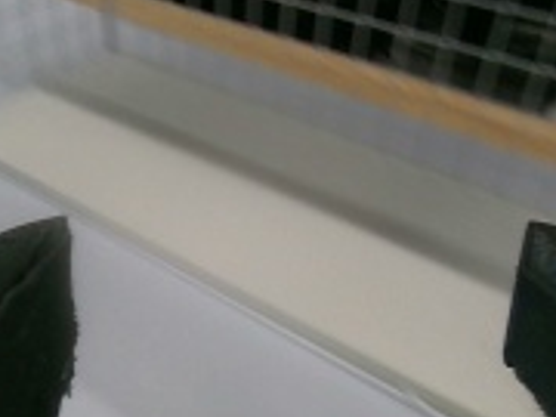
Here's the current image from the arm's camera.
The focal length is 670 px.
| closer: the surface at (396, 412) or the surface at (131, 140) | surface at (396, 412) |
| the surface at (514, 214) observed depth (inches) | 15.4 |
| depth of the surface at (143, 88) (inches) | 19.2 |
| the surface at (177, 372) range from camera (inches) | 12.0 |
| front-most of the surface at (146, 387), the surface at (319, 171) | surface at (146, 387) |
| straight-line distance the surface at (146, 387) to the surface at (177, 372) (inches) | 0.6 |
| est. distance the surface at (396, 412) to the surface at (131, 140) (inches) | 9.4 |
